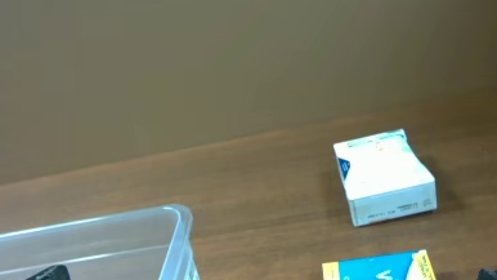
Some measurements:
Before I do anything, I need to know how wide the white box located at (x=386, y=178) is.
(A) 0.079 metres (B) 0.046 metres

(A)

